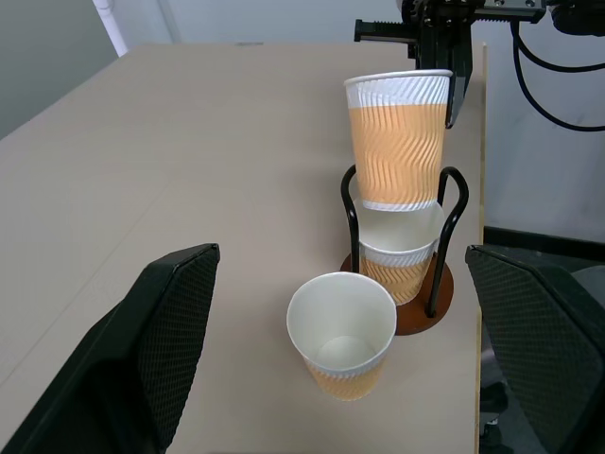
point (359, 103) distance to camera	23 centimetres
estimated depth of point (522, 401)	8 centimetres
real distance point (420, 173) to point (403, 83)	6 centimetres
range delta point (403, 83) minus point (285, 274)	-17 centimetres
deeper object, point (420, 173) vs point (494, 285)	point (420, 173)
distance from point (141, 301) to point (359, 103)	20 centimetres
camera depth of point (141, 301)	7 centimetres
